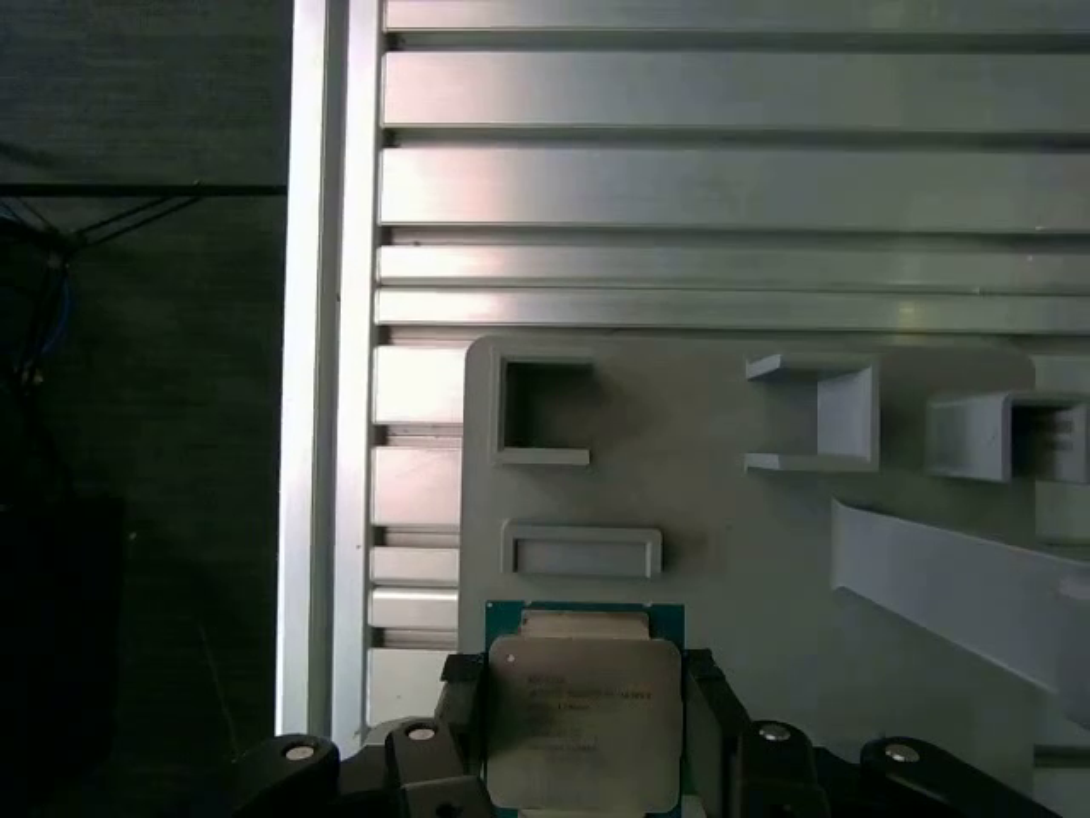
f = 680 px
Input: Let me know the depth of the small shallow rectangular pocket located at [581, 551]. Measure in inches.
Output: Depth: 9.8 in.
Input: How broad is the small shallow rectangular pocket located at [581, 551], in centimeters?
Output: I'd put it at 2.0 cm.
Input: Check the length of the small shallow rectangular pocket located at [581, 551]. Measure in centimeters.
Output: Around 5.8 cm, longest side.
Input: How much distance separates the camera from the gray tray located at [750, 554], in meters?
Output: It's roughly 0.255 m from the lens.
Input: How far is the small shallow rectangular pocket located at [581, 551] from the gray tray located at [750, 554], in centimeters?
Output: 6.5 cm or so.
